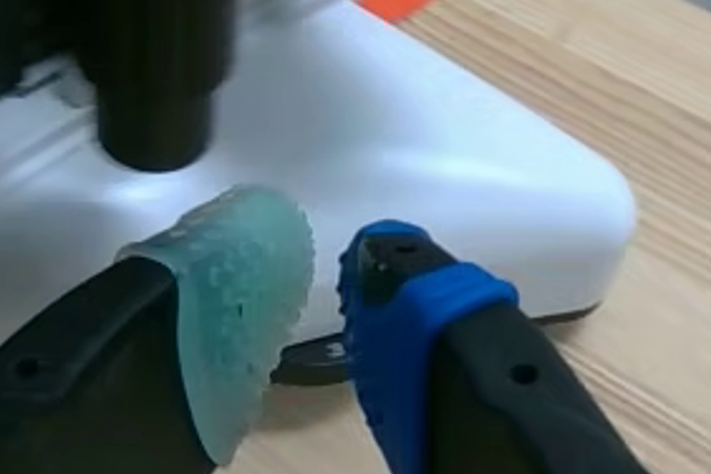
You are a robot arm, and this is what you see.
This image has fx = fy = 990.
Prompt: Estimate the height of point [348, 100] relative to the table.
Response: 2.3 in.

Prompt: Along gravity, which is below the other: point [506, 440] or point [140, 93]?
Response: Point [140, 93].

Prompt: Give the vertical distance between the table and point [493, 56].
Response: 0.0 in.

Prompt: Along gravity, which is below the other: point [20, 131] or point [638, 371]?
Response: Point [638, 371].

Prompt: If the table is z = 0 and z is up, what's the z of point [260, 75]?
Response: 2.5 in.

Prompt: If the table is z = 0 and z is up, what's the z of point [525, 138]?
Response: 2.0 in.

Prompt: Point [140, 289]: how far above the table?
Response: 5.1 in.

